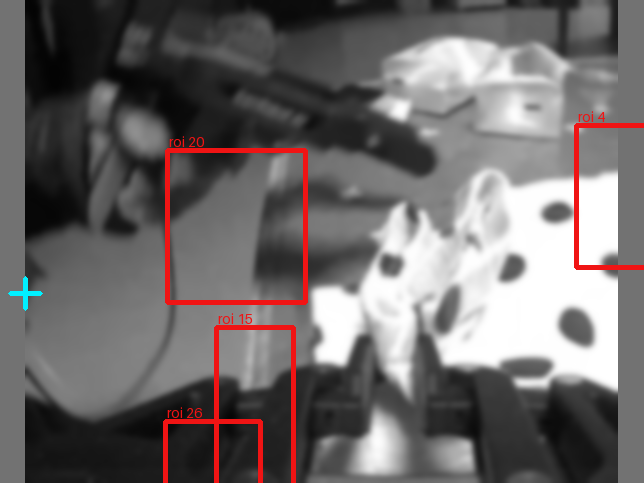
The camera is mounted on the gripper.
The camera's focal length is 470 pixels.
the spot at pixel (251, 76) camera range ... 20.9 centimeters
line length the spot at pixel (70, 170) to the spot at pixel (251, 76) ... 14.6 centimeters
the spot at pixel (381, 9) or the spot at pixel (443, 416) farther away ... the spot at pixel (381, 9)
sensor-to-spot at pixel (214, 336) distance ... 127.8 centimeters
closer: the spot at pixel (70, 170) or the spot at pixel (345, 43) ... the spot at pixel (70, 170)
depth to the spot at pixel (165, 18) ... 21.1 centimeters
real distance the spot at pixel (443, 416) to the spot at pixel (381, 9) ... 517.7 centimeters
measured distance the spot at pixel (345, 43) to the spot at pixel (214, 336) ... 315.2 centimeters
